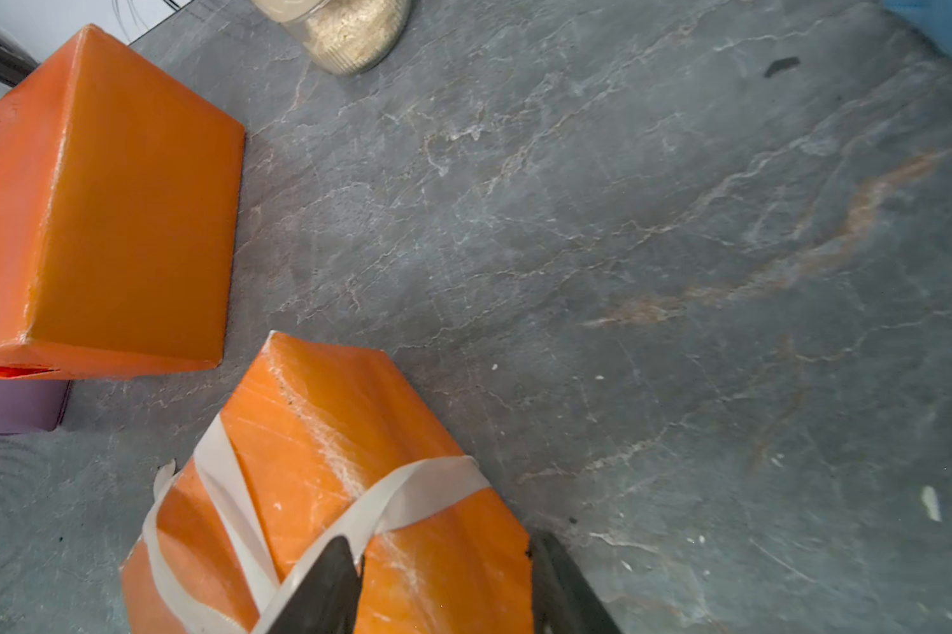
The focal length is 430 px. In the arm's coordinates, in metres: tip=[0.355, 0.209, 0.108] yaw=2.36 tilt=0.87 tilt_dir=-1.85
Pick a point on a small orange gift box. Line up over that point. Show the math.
Small orange gift box: at (93, 263)
Spot straight below the gripper: (557, 501)
Gap right in the image ≈ -0.226 m
Gap up in the image ≈ 0.107 m
Image right, in the arm's axes = (cos(yaw), sin(yaw)) = (cos(2.36), sin(2.36)) = (-0.710, 0.704)
Image up, in the arm's axes = (-sin(yaw), cos(yaw)) = (-0.704, -0.710)
Move = gap right × image right + gap up × image up = -0.226 × (-0.710, 0.704) + 0.107 × (-0.704, -0.710) = (0.085, -0.235) m
Goal = tip + move = (0.355, 0.209) + (0.085, -0.235) = (0.440, -0.026) m
Length of the move = √(0.085² + (-0.235)²) = 0.250 m
Lined up already (within 0.02 m)? 0.250 ≥ 0.02, so no
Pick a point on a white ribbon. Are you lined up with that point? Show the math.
White ribbon: at (425, 486)
Spot straight below the gripper: (557, 501)
Gap right in the image ≈ -0.025 m
Gap up in the image ≈ 0.009 m
Image right, in the arm's axes = (cos(yaw), sin(yaw)) = (cos(2.36), sin(2.36)) = (-0.710, 0.704)
Image up, in the arm's axes = (-sin(yaw), cos(yaw)) = (-0.704, -0.710)
Move = gap right × image right + gap up × image up = -0.025 × (-0.710, 0.704) + 0.009 × (-0.704, -0.710) = (0.011, -0.024) m
Goal = tip + move = (0.355, 0.209) + (0.011, -0.024) = (0.366, 0.185) m
Length of the move = √(0.011² + (-0.024)²) = 0.026 m
Lined up (within 0.02 m)? 0.026 ≥ 0.02, so no
